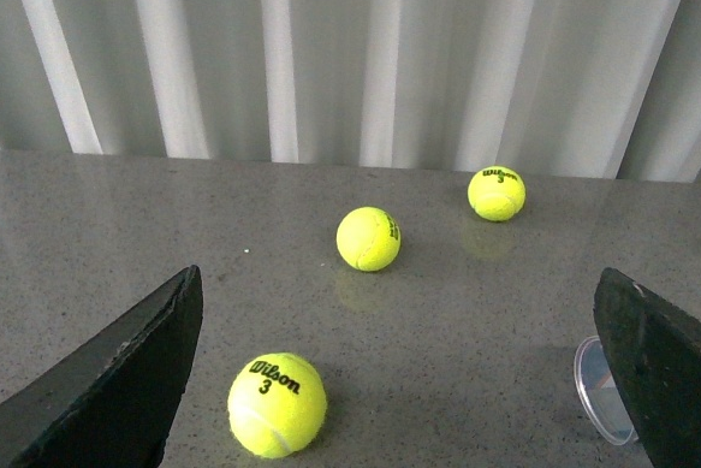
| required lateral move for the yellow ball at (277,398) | left |
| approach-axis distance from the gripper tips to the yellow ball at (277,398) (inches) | 4.9 |
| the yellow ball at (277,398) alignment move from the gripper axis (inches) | 2.2 to the left; 8.2 down |
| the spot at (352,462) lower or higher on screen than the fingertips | lower |
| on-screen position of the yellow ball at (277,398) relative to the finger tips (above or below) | below |
